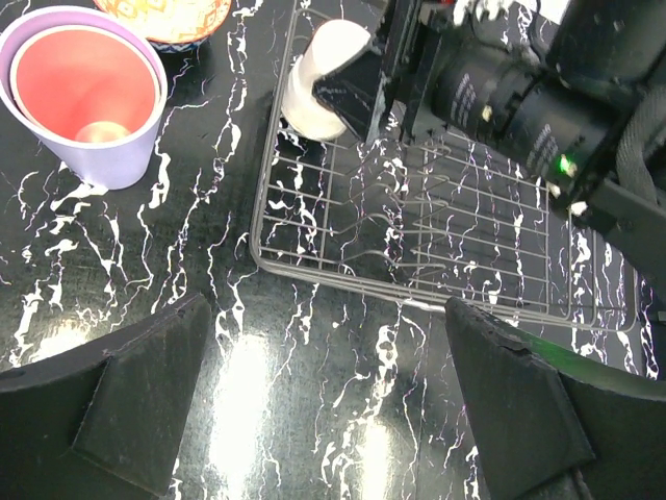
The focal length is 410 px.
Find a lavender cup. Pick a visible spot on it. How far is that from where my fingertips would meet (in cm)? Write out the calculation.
Where the fingertips would meet: at (329, 306), depth ≈ 14.9 cm
Lavender cup: at (111, 166), depth ≈ 27.2 cm
Ahead = object depth - fingertip depth = 27.2 - 14.9 = 12.3 cm
Right of the fingertips ≈ -14.8 cm
Down from the fingertips ≈ -7.8 cm
Distance = √(ahead² + right² + down²) = √(12.3² + (-14.8)² + (-7.8)²) = 20.8 cm
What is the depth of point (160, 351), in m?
0.11
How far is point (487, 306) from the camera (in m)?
0.48
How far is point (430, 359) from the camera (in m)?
0.44
